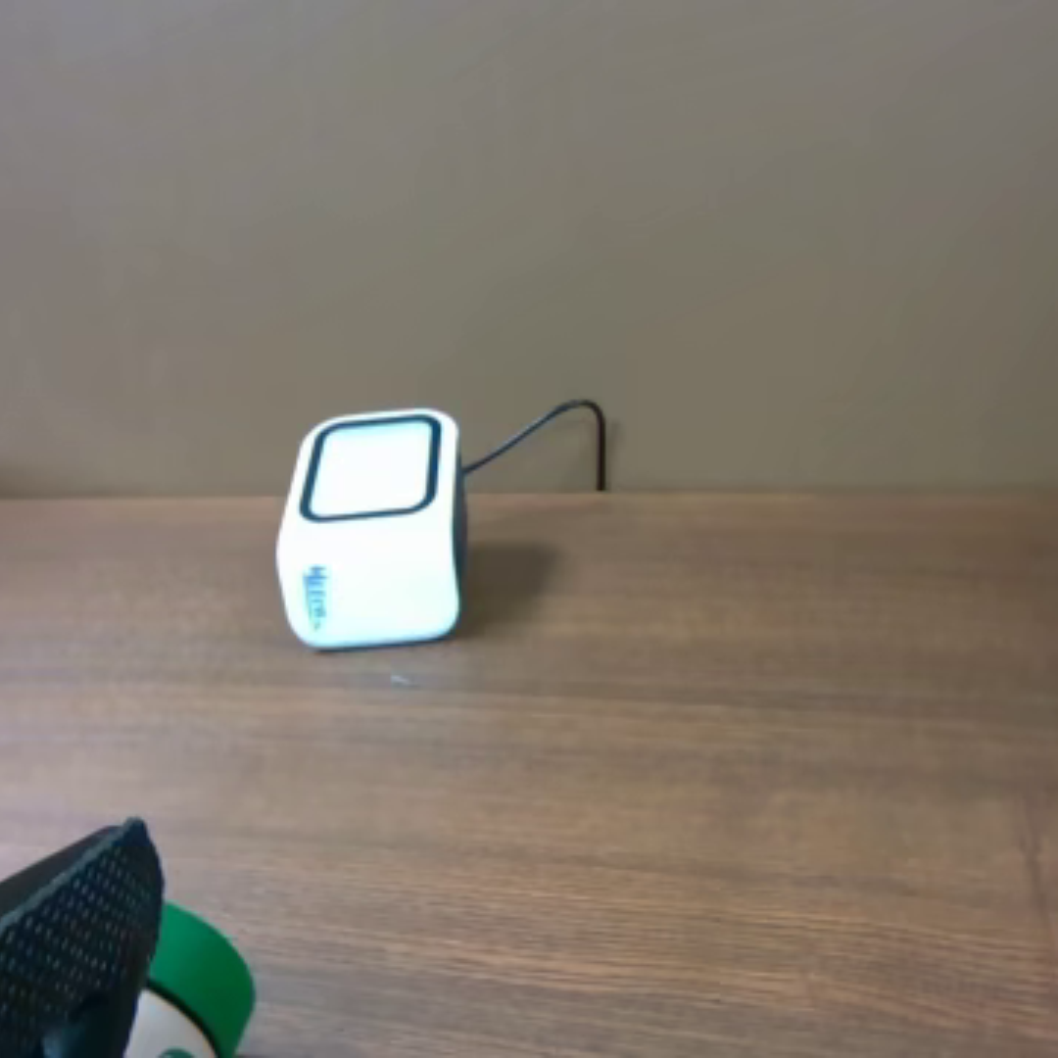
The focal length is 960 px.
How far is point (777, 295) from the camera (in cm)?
57.2
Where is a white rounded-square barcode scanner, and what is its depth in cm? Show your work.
Position in the image: (374, 524)
Edges: (281, 536), (465, 522)
Size in the image = sqrt((465 - 281)**2 + (536 - 522)**2) = 185 px
Actual size ~ 9.3 cm
Depth = focal length * actual size / size in the image = 960 * 9.3 / 185 = 48.3 cm
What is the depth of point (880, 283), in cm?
55.8
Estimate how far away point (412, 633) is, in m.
0.49
